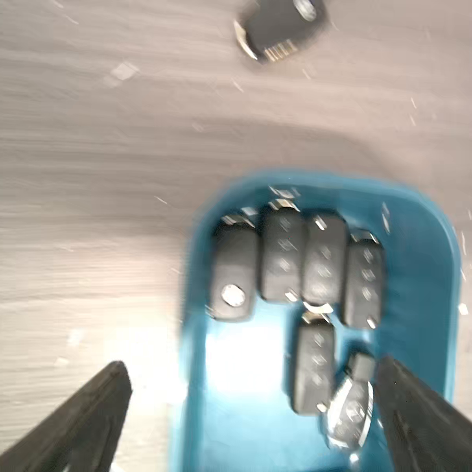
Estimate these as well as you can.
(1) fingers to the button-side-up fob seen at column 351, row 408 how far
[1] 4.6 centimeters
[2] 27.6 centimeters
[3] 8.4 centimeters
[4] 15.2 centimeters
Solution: [4] 15.2 centimeters
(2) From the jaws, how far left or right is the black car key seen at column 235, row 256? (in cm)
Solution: left 0.8 centimeters
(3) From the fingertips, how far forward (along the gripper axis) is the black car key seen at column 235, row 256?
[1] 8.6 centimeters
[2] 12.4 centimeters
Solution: [1] 8.6 centimeters
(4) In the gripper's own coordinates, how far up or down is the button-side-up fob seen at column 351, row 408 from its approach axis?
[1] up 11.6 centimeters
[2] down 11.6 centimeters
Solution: [2] down 11.6 centimeters
